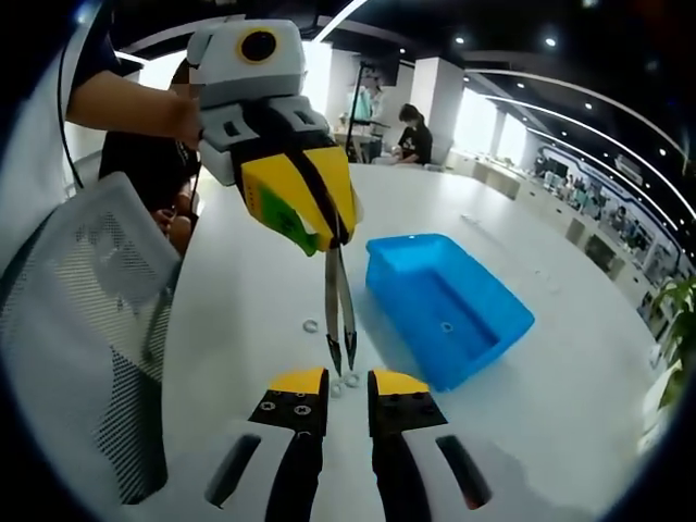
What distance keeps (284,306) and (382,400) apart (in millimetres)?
168

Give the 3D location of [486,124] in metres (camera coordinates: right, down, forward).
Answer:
(2.951, -3.060, 3.595)

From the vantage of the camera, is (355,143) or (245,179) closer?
(245,179)

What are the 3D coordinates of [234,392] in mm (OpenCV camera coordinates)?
(-90, 98, 144)

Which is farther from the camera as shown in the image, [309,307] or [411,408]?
[309,307]

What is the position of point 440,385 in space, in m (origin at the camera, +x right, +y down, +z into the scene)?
(0.076, 0.098, 0.162)

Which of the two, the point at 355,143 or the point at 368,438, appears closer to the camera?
the point at 368,438

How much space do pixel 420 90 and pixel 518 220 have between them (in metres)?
4.086

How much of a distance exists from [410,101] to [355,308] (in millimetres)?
4715

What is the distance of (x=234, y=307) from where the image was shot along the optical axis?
0.702ft

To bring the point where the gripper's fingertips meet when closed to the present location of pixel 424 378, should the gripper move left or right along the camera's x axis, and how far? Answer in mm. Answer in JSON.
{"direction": "right", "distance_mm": 62}

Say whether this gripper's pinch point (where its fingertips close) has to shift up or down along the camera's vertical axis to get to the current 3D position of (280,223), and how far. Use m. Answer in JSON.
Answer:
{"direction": "up", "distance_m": 0.080}

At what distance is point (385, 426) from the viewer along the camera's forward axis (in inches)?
2.58

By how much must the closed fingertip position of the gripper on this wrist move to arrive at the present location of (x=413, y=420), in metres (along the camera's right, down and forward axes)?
(0.019, -0.007, -0.058)

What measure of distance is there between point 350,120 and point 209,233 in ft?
5.903

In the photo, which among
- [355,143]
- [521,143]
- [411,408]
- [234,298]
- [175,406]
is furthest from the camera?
[521,143]

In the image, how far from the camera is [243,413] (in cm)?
13.2

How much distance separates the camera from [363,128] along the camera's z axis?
6.930ft

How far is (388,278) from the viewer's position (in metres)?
0.219

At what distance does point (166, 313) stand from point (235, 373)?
12.8cm

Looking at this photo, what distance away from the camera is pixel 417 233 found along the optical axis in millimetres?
397

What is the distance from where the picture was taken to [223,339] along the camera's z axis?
0.181m

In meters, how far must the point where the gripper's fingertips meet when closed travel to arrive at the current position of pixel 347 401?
0.052

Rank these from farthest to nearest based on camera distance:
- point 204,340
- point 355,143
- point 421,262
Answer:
1. point 355,143
2. point 421,262
3. point 204,340

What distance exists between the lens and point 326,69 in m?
2.993

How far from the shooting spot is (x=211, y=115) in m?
0.103

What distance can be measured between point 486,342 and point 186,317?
1.049 feet
